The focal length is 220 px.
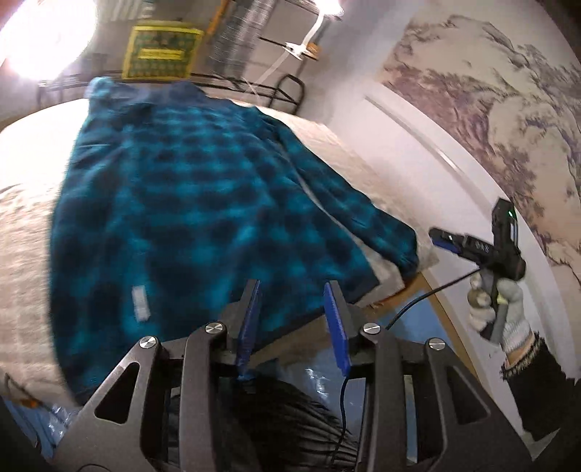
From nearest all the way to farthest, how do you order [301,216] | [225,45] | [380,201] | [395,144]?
[301,216] → [380,201] → [225,45] → [395,144]

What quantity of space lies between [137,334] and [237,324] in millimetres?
120

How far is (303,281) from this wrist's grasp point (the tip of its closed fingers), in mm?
122

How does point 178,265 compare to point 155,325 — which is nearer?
point 155,325

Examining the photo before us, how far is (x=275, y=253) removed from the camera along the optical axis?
260mm

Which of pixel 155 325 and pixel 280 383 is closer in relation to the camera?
pixel 155 325

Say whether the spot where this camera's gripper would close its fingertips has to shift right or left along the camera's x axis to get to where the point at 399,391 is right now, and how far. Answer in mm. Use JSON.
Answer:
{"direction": "right", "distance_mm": 32}

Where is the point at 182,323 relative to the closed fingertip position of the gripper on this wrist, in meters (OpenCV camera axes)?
(-0.087, 0.040, 0.026)

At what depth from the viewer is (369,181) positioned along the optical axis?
2.040 feet

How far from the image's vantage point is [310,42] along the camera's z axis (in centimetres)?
94.5

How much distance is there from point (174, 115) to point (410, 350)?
517mm

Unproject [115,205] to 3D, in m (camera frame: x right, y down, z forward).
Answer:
(-0.184, -0.028, 0.182)

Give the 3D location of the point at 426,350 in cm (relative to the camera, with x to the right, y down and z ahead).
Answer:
(4.8, 4.2, 6.1)

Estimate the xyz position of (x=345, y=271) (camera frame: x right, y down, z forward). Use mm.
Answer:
(70, 50, 278)

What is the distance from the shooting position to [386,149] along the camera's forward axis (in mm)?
1138

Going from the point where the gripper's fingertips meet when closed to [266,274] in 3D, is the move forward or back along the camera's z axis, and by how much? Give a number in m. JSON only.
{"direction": "forward", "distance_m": 0.106}

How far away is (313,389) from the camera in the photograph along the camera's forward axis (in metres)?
0.487

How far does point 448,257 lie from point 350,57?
1.438 meters

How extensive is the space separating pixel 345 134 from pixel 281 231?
52.16 inches

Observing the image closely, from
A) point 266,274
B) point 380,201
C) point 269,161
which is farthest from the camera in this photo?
point 380,201

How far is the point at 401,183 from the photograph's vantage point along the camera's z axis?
43.42 inches

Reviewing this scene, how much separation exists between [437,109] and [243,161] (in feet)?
3.472

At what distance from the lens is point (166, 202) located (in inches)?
9.53

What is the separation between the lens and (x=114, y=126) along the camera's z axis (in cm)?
25.4

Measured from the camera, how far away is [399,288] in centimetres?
36.5

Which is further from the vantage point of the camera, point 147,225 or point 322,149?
point 322,149

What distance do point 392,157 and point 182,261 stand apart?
4.018ft
